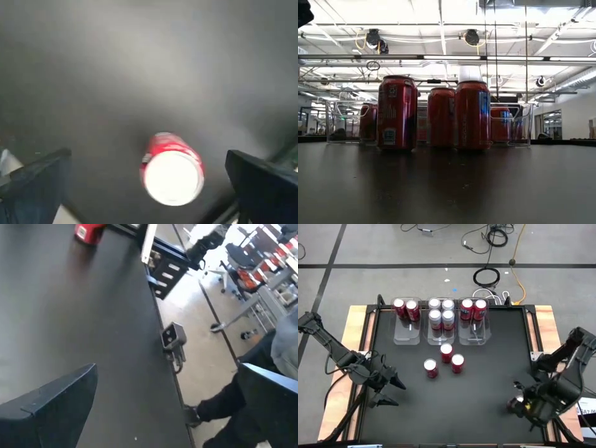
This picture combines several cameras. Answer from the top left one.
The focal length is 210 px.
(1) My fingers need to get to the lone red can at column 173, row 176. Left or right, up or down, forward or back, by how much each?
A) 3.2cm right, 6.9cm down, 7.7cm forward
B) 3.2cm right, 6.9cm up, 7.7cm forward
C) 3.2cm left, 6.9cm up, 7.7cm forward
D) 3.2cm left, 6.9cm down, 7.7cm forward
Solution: A
